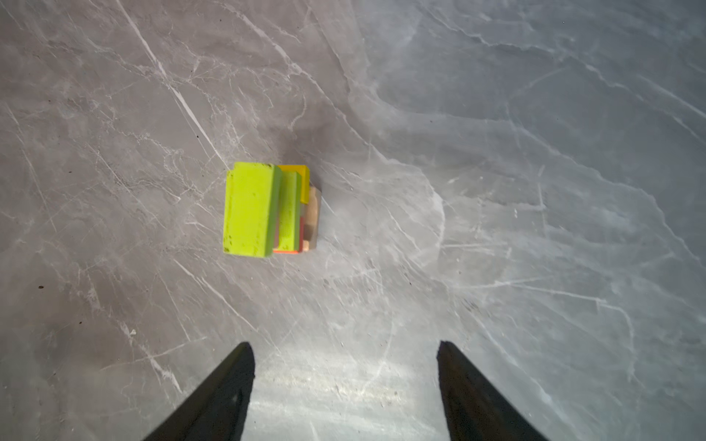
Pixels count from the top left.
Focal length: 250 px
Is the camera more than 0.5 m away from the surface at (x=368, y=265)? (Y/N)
N
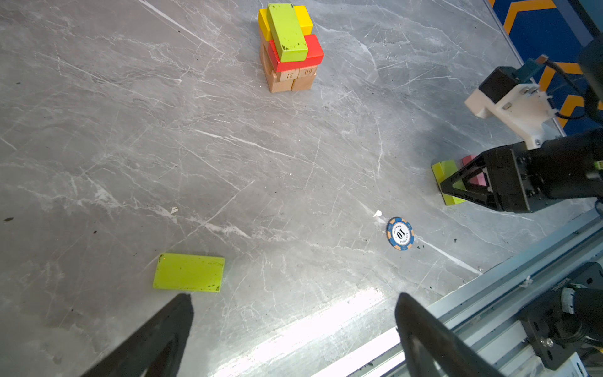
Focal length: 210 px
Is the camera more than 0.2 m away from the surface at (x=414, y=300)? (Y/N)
N
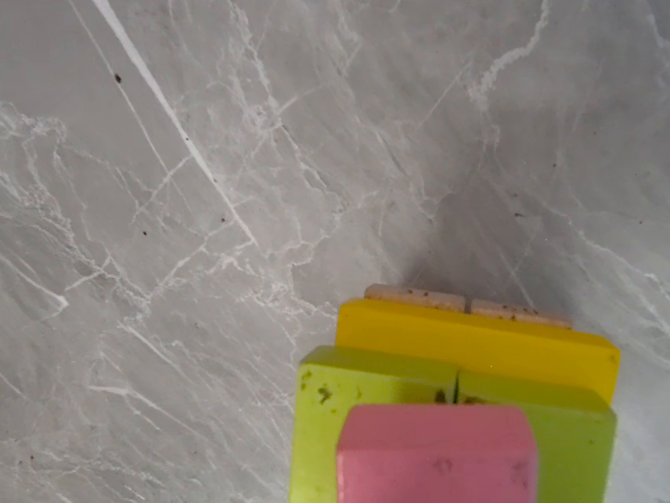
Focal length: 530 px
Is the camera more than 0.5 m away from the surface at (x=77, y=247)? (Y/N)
N
